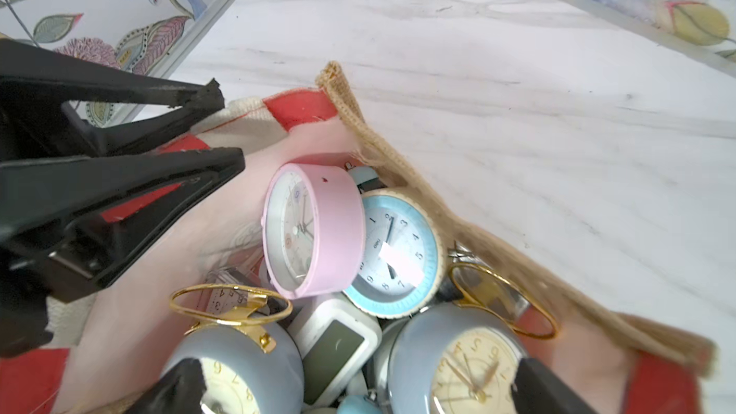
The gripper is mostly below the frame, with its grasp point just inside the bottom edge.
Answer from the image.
**How much farther forward along the gripper's axis is the pink clock @ <318, 224> than the fingertips? Tell me briefly.**
Around 0.106 meters forward.

**How far sideways must you move the gripper to be aligned with the pink clock @ <318, 224>? Tell me briefly.**
My estimate is 0.024 meters to the left.

